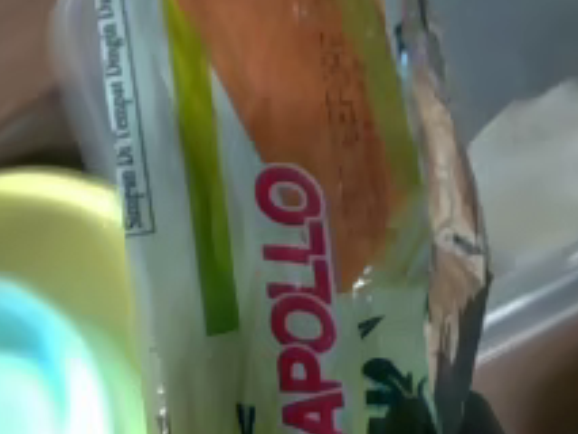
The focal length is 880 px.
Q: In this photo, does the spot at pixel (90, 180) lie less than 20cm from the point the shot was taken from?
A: Nope
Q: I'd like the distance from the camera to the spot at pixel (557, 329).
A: Around 27.7cm.
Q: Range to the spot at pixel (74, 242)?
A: Looks like 34.2cm.
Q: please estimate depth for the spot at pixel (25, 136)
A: I'd say 36.8cm.
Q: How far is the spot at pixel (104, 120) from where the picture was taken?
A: 35.2cm, roughly.
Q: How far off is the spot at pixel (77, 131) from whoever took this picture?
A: Maybe 35.9cm.
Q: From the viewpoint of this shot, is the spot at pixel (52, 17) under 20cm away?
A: Nope
